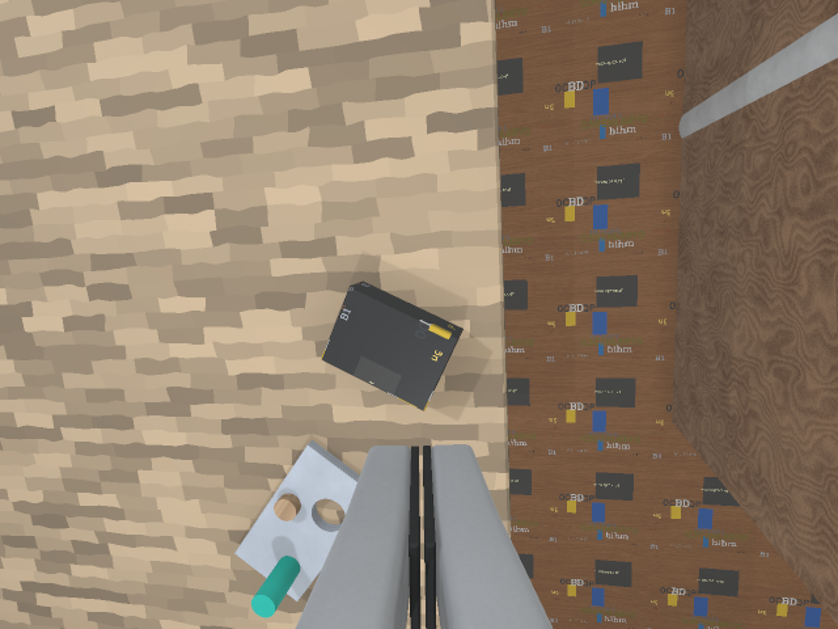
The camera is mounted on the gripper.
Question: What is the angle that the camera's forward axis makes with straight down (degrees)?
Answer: 16 degrees.

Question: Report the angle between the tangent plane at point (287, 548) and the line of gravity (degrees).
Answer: 90 degrees.

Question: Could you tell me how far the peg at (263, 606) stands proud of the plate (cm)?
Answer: 3.9 centimeters.

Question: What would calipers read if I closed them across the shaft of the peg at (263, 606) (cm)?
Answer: 1.8 centimeters.

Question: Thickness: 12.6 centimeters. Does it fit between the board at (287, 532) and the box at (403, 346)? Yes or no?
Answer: No.

